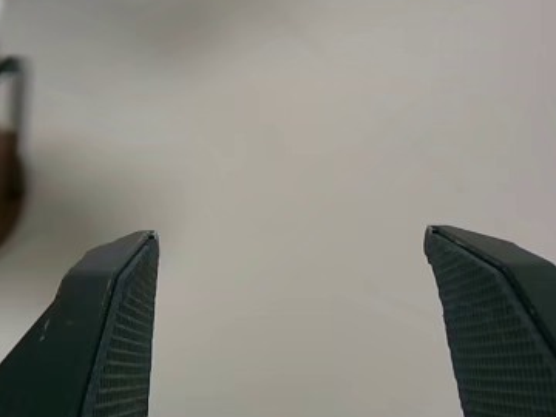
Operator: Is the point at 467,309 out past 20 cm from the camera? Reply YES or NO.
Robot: NO
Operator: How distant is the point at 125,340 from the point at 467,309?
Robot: 4.8 cm
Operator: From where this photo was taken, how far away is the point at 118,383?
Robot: 7.2 cm
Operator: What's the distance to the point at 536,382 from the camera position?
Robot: 7.2 cm
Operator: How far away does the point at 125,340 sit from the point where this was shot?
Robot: 7.7 cm
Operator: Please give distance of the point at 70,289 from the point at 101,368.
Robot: 1.4 cm
